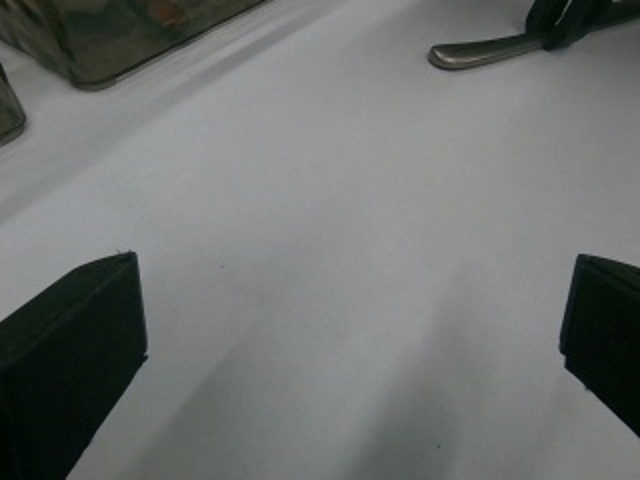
<question>How far into the scene is pixel (149, 425), counting from the camera (inches)? Return JSON.</question>
<answer>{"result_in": 4.3}</answer>
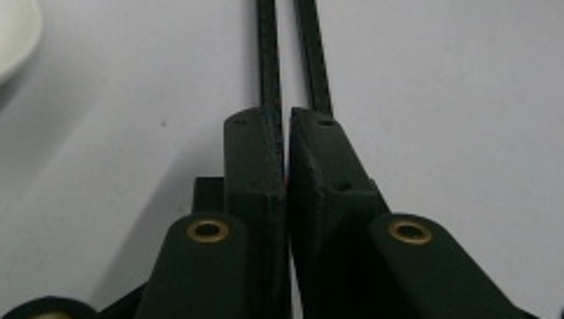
<question>How far into the scene is pixel (374, 280), counting from the camera (inches)? Return JSON.</question>
<answer>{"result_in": 2.8}</answer>
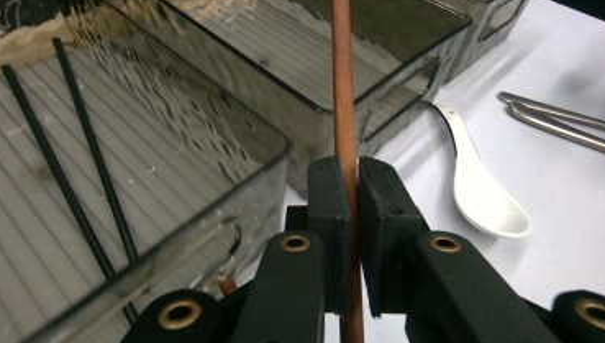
<question>How far into the scene is pixel (10, 168), counting from the camera (inches)? Return JSON.</question>
<answer>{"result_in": 8.7}</answer>
